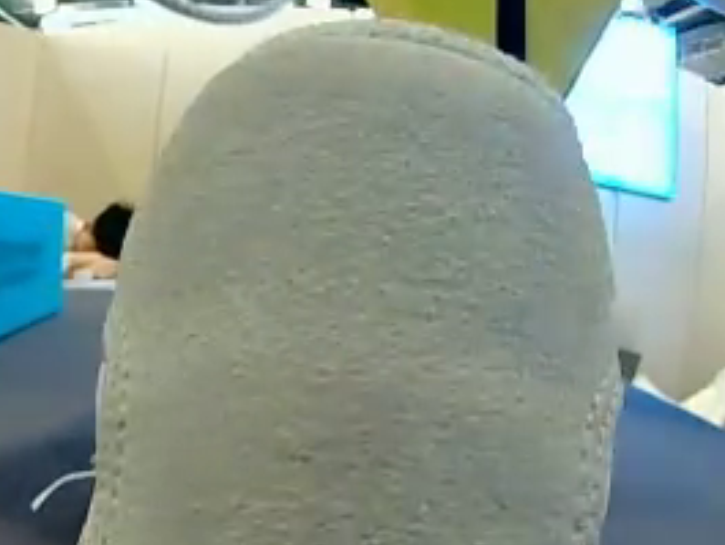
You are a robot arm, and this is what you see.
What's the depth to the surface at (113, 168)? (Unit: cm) 237.4 centimetres
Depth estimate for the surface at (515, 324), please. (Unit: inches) 2.3 inches
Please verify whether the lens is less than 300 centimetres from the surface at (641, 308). yes
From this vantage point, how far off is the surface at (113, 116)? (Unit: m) 2.372 metres
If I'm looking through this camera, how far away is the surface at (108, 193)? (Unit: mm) 2376 millimetres
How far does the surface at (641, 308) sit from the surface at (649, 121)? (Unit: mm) 830 millimetres
